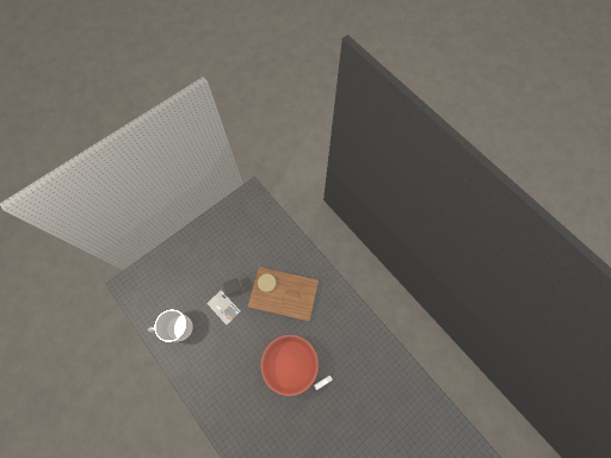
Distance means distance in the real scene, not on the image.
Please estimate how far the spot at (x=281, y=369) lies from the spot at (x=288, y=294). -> 20 centimeters
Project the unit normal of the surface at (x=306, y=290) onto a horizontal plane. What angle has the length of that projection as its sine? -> 1°
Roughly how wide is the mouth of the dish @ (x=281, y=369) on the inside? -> 15 centimeters
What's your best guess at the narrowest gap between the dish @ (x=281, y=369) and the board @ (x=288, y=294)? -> 5 centimeters
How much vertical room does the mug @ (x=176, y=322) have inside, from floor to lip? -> 7 centimeters
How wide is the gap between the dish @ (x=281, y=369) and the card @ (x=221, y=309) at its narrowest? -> 13 centimeters
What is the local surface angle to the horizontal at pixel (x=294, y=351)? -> 0°
